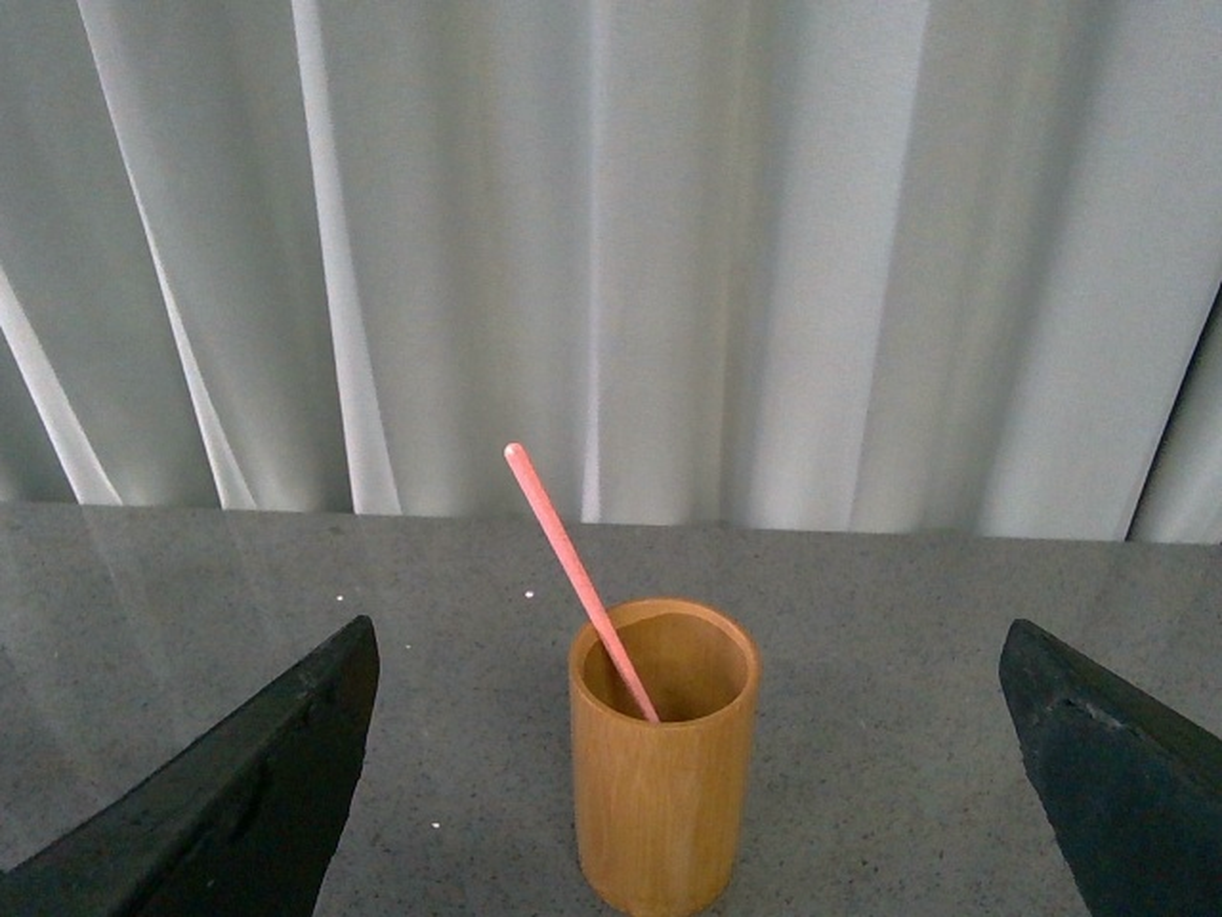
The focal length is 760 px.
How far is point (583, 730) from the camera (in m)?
0.32
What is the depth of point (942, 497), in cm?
63.8
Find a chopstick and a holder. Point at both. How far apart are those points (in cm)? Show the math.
Chopstick: at (575, 562), depth ≈ 33.3 cm
Holder: at (659, 805), depth ≈ 31.1 cm
Offset in the image plane ≈ 10.4 cm
Depth offset = 33.3 - 31.1 = 2.2 cm
Total distance = sqrt(offset in the image plane^2 + depth offset^2) = sqrt(10.4^2 + 2.2^2) = 10.6 cm
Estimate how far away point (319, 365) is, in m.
0.63
